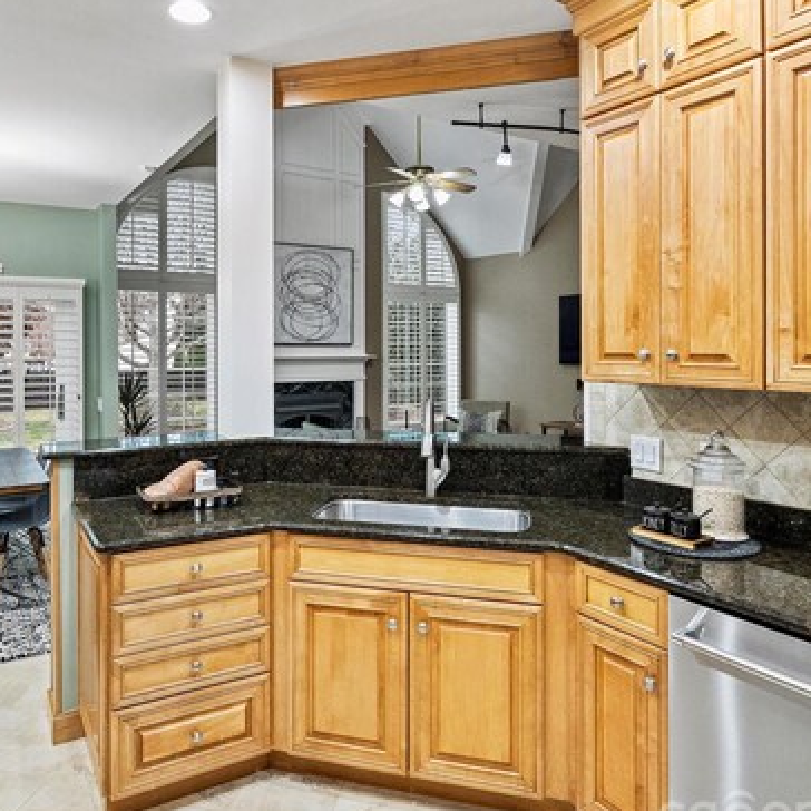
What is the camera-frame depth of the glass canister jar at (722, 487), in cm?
215.2
